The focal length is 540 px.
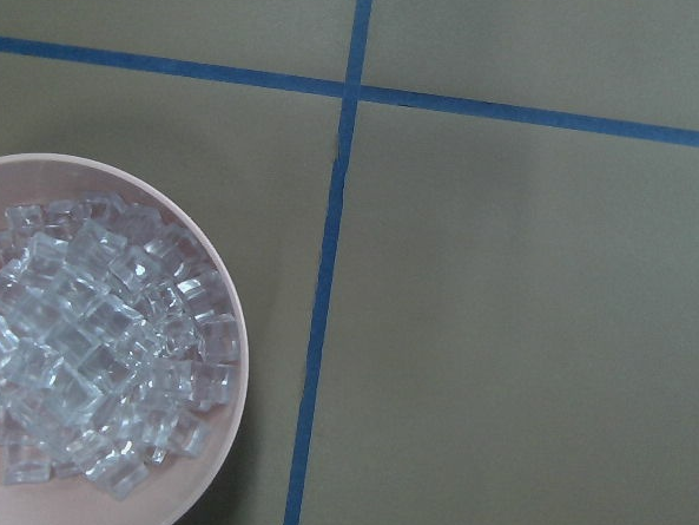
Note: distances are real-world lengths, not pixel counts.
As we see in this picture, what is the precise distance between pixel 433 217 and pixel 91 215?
20.9 cm

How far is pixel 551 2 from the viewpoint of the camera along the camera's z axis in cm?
36.0

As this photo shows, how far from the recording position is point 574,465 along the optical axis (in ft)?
1.197

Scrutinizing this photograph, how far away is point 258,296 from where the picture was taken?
1.181 feet

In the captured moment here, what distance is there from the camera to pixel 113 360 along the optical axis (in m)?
0.303

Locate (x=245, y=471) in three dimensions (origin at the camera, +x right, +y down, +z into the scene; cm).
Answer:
(-6.9, 13.9, 36.1)

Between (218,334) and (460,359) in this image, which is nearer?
(218,334)

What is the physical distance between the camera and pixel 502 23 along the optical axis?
14.17 inches

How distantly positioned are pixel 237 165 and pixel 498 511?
11.32 inches

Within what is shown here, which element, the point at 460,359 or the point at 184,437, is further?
the point at 460,359

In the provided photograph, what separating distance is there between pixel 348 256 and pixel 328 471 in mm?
143

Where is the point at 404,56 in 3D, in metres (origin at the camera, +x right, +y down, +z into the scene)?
(0.036, -0.136, 0.359)

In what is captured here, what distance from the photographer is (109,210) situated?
0.307 metres

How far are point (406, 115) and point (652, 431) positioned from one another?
0.876 feet

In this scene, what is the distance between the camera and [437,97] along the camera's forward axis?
0.360 m

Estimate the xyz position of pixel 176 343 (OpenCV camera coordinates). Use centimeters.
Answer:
(-9.8, 4.6, 30.7)

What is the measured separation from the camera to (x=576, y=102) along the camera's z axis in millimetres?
361

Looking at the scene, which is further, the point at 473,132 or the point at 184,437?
the point at 473,132

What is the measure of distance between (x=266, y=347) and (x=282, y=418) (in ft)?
0.158

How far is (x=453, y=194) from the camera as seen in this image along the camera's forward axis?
0.361m

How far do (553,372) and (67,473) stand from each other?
0.310 metres
